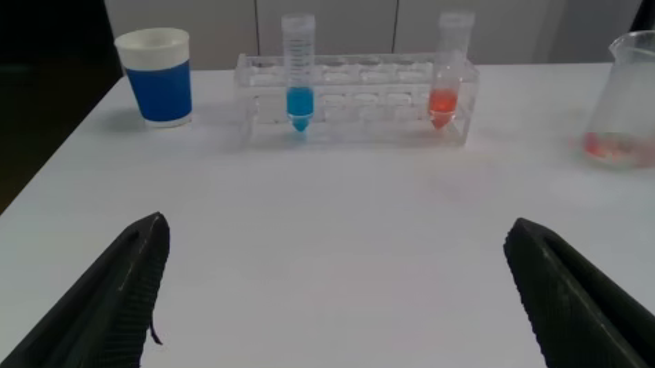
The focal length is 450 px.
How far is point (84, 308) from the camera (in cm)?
8.7
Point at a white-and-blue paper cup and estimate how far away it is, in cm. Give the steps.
Location: (155, 48)
Endpoints: (151, 29), (155, 126)
Size in the image = √((155 − 151)² + (126 − 29)²) = 97 px
True size ≈ 10.6 cm
Depth = focal length × true size ÷ size in the image = 450 × 10.6 ÷ 97 = 49.2 cm
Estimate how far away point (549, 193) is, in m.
0.395
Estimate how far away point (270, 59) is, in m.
0.474
